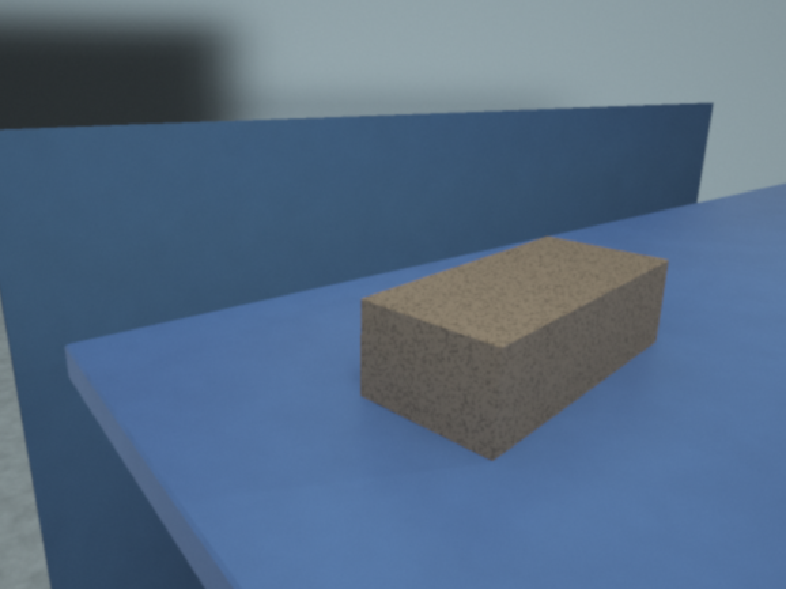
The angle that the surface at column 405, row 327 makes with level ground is 90 degrees.
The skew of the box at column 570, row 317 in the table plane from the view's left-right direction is 48 degrees.
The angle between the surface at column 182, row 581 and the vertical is 0 degrees.
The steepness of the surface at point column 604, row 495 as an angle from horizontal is 0 degrees.
